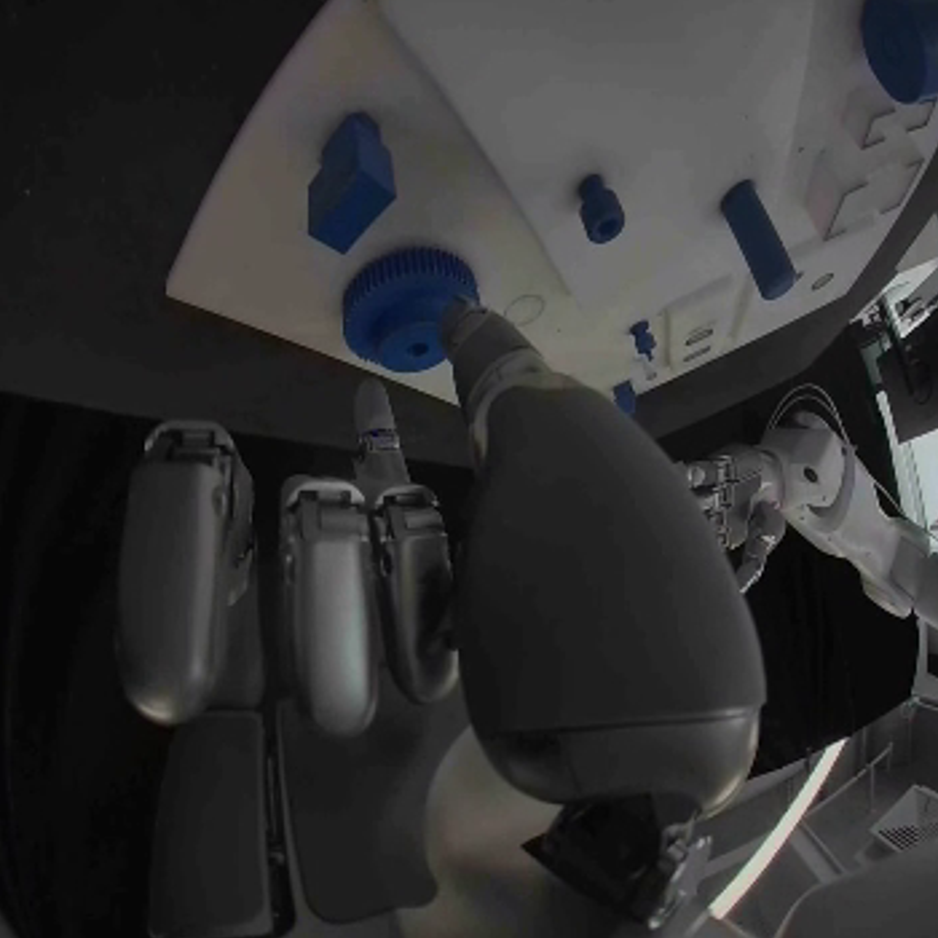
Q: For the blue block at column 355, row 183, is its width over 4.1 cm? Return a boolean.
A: False
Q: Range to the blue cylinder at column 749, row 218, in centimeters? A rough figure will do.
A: 10 cm
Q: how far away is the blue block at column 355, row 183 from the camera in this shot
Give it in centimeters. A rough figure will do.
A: 7 cm
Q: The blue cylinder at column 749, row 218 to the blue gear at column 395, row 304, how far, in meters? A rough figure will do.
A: 0.14 m
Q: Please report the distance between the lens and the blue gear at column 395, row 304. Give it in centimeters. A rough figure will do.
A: 14 cm
